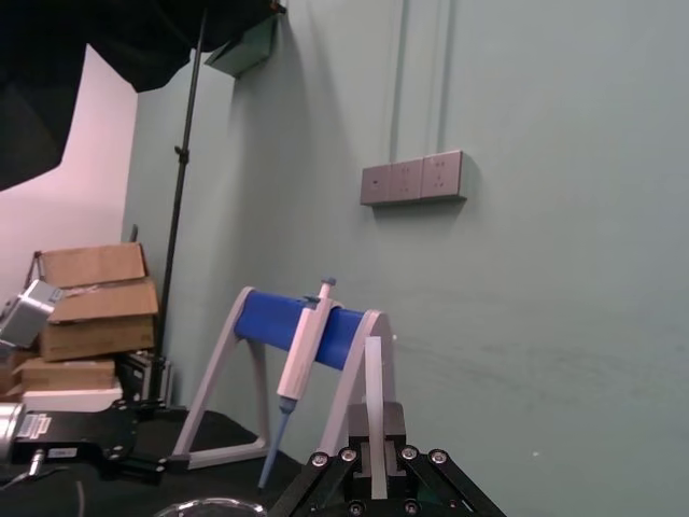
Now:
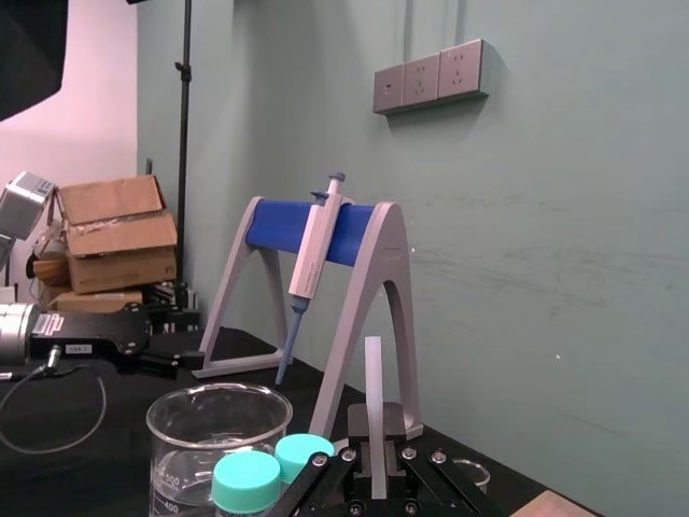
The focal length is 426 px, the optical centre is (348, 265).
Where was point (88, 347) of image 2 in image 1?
[73, 450]
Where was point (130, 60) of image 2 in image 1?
[127, 132]
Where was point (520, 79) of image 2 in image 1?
[495, 187]
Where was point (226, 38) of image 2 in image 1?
[223, 122]
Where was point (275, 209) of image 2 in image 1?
[265, 302]
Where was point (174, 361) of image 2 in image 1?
[160, 466]
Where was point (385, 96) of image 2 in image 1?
[372, 191]
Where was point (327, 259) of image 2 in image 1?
[316, 359]
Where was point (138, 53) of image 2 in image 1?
[135, 126]
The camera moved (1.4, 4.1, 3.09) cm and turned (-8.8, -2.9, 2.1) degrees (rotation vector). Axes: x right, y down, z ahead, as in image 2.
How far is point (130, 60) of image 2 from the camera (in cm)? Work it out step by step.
Same point in image 1: (127, 132)
Lens distortion: small
Corrected for the turn = (127, 132) rotated by (8.8, 2.9, -2.1) degrees = (135, 69)
Shift in y = 69 - 60 = 9 px, too small to triangulate
Depth by eye ≈ 237.4 cm
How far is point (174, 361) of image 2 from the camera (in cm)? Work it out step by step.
Same point in image 1: (160, 466)
Lens distortion: small
Corrected for the turn = (160, 466) rotated by (8.8, 2.9, -2.1) degrees = (201, 394)
Shift in y = 394 - 361 = 33 px
Pixels from centre = 394 - 265 = 129 px
Depth = (focal length · move down - pixels from centre · move ahead) / shift = (426 · 4.1 - 129 · 3.09) / 33 = (1746.6 - 398.61) / 33 = 1347.99 / 33 = 40.8 cm
